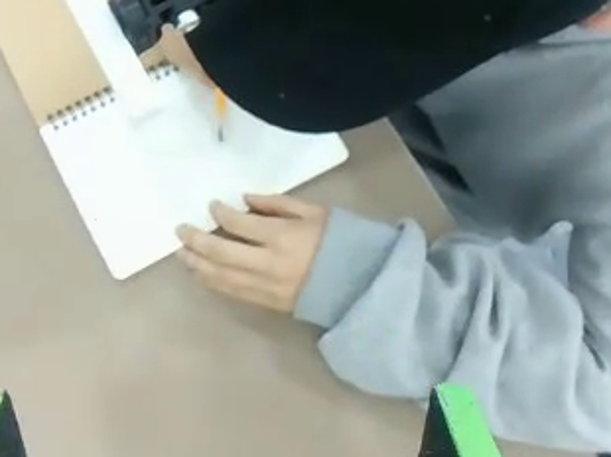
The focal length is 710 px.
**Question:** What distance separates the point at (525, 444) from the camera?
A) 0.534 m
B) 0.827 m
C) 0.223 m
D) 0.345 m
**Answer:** A)

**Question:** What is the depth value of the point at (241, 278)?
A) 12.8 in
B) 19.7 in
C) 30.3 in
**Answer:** B)

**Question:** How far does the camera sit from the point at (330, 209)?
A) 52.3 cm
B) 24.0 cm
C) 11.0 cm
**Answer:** A)

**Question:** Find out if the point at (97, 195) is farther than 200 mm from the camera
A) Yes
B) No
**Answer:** A)

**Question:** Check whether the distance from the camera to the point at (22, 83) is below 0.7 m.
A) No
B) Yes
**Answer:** B)

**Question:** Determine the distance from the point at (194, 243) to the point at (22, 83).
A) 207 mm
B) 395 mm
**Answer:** A)

